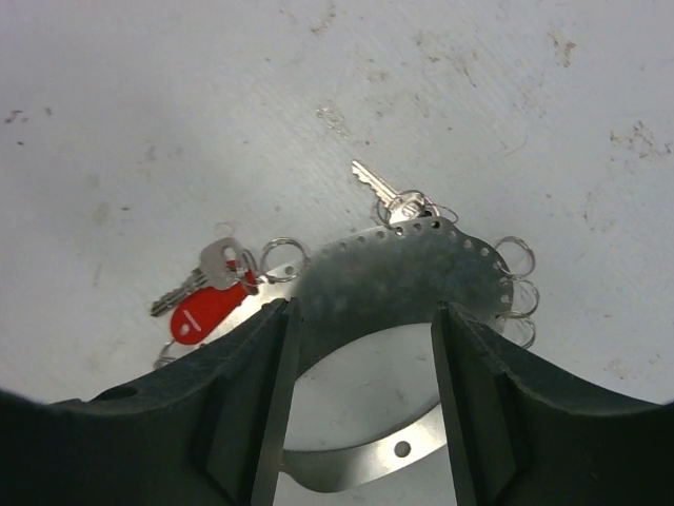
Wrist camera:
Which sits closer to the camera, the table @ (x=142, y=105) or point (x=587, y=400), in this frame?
point (x=587, y=400)

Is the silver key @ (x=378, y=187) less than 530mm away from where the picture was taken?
Yes

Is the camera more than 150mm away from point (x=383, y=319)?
Yes

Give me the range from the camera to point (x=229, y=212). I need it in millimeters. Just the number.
234

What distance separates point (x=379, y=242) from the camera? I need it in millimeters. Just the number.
234

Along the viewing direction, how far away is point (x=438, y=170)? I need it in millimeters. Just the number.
238

